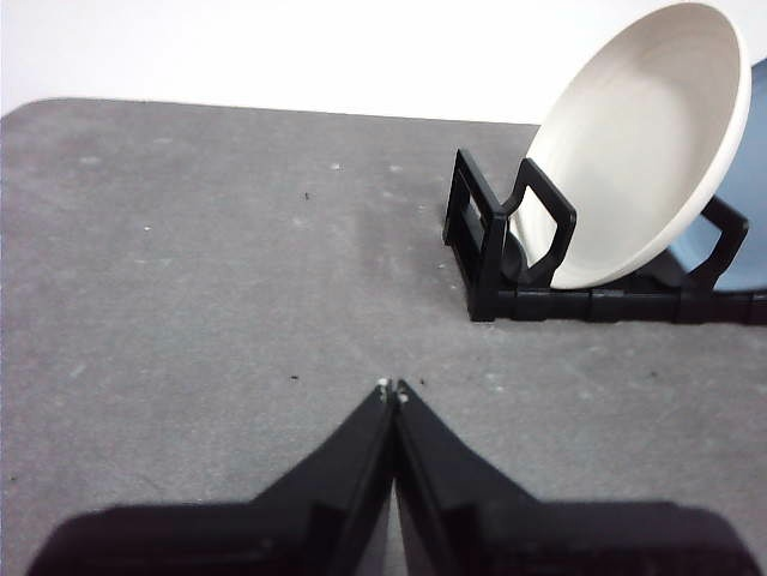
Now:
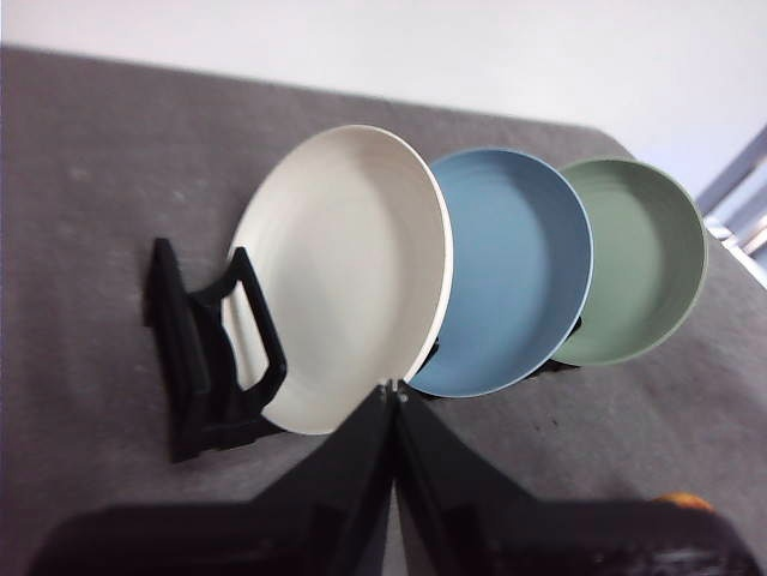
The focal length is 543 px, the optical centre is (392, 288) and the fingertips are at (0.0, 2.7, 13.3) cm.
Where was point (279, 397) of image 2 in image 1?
[565, 270]
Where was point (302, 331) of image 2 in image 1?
[587, 224]
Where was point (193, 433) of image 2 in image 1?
[488, 295]
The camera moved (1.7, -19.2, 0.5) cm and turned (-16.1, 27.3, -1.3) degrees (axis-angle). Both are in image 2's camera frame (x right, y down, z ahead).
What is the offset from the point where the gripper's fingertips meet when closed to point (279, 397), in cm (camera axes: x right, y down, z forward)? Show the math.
In image 1: (565, 270)
Lens distortion: small
Without the rotation = (565, 270) rotated by (16.1, -27.3, 1.3) degrees = (302, 113)
Parallax in y = 113 - 397 = -284 px
Pixels from centre = 113 - 288 = -175 px
Depth = (focal length · move down - pixels from centre · move ahead) / parallax = (543 · (-19.2) - (-175) · 0.5) / (-284) = (-10425.6 - (-87.5)) / (-284) = -10338.1 / (-284) = 36.4 cm
Right of the camera = (x - centre x) · depth / focal length = (279 - 392) · 36.4 / 543 = -7.6 cm
Down from the camera = (y - centre y) · depth / focal length = (397 - 288) · 36.4 / 543 = 7.3 cm
Offset = (right, down, depth) - fingertips = (-7.6, 7.3, 36.4) - (0.0, 2.7, 13.3) = (-7.6, 4.6, 23.1) cm
Would the fingertips close on that exact spot? no
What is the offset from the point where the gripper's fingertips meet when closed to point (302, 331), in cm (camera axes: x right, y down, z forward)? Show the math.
In image 1: (587, 224)
Lens distortion: small
Without the rotation = (587, 224) rotated by (16.1, -27.3, 1.3) degrees = (326, 67)
Parallax in y = 67 - 331 = -264 px
Pixels from centre = 67 - 288 = -221 px
Depth = (focal length · move down - pixels from centre · move ahead) / parallax = (543 · (-19.2) - (-221) · 0.5) / (-264) = (-10425.6 - (-110.5)) / (-264) = -10315.1 / (-264) = 39.1 cm
Right of the camera = (x - centre x) · depth / focal length = (302 - 392) · 39.1 / 543 = -6.5 cm
Down from the camera = (y - centre y) · depth / focal length = (331 - 288) · 39.1 / 543 = 3.1 cm
Offset = (right, down, depth) - fingertips = (-6.5, 3.1, 39.1) - (0.0, 2.7, 13.3) = (-6.5, 0.4, 25.8) cm
Would the fingertips close on that exact spot? no
